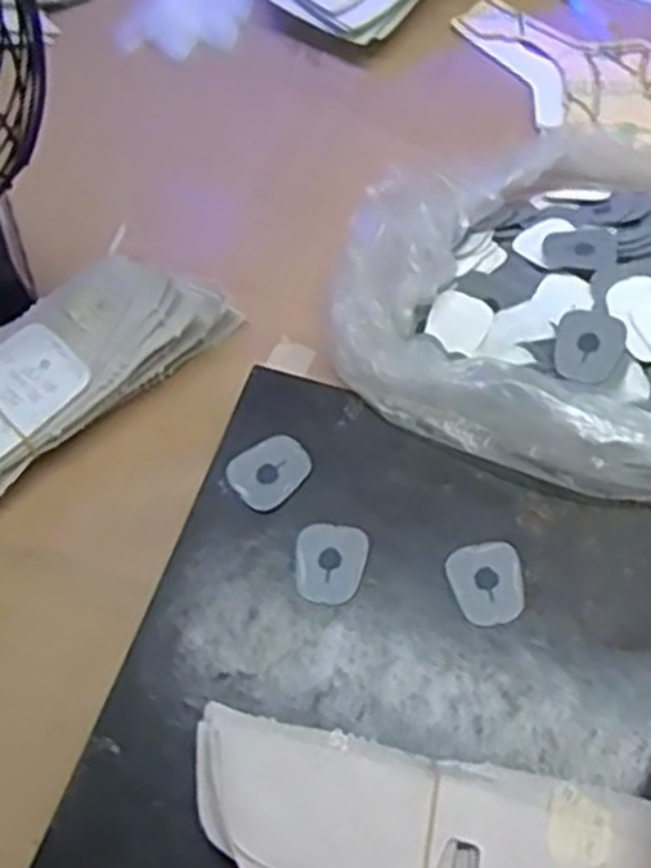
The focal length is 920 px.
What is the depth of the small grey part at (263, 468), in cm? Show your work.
Endpoints: (239, 497), (300, 443)
Physical size ≈ 4.1 cm
Size in the image = √((300 − 239)² + (497 − 443)²) = 81 px
Depth = focal length × physical size / size in the image = 920 × 4.1 / 81 = 46.6 cm
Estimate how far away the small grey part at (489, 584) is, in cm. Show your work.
Endpoints: (486, 542), (486, 627)
Physical size ≈ 4.0 cm
Size in the image = 627 − 542 = 85 px
Depth = focal length × physical size / size in the image = 920 × 4.0 / 85 = 43.3 cm
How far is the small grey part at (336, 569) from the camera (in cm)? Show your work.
Endpoints: (332, 524), (332, 606)
Physical size ≈ 3.9 cm
Size in the image = 606 − 524 = 82 px
Depth = focal length × physical size / size in the image = 920 × 3.9 / 82 = 43.8 cm
